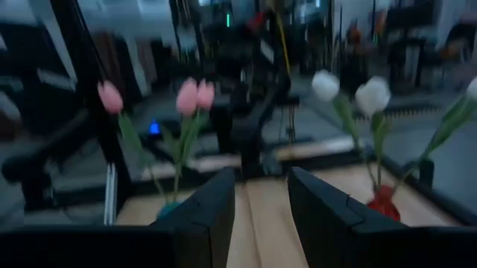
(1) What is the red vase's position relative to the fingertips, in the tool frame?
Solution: 231 mm to the right, 200 mm down and 248 mm forward, gripper frame.
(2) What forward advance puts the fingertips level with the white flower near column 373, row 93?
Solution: 189 mm along the approach axis.
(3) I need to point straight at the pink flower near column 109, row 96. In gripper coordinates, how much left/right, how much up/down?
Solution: The alignment correction needed for the pink flower near column 109, row 96 in gripper coordinates is 245 mm to the left and 31 mm down.
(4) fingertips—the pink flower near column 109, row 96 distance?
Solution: I'd put it at 413 mm.
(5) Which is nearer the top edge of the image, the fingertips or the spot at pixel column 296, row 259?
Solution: The fingertips are closer to the top edge than the spot at pixel column 296, row 259.
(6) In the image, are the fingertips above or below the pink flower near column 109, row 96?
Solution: The fingertips appear below the pink flower near column 109, row 96 in the image.
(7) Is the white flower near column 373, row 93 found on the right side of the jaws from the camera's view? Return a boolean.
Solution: true
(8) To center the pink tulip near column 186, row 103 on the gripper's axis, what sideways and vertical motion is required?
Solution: To line the gripper up with the pink tulip near column 186, row 103 in its own frame, it should move 95 mm to the left and 31 mm down.
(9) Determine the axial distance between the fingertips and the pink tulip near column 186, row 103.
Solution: 272 mm forward.
